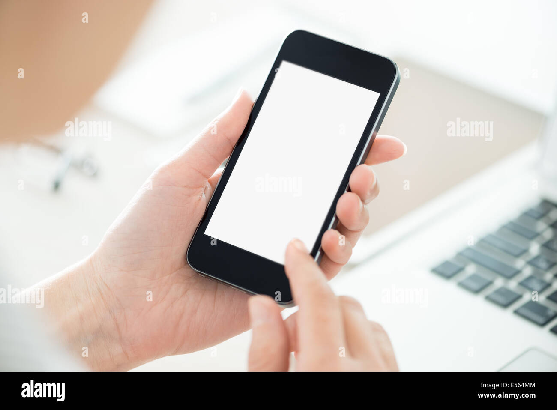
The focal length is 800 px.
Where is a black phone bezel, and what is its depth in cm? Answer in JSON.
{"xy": [324, 63], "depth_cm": 37.1}
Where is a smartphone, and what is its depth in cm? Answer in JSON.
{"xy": [291, 162], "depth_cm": 36.8}
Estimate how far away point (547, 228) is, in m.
0.45
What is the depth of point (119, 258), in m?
0.38
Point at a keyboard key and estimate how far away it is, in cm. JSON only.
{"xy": [489, 263], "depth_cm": 42.1}
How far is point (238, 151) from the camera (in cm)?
37.2
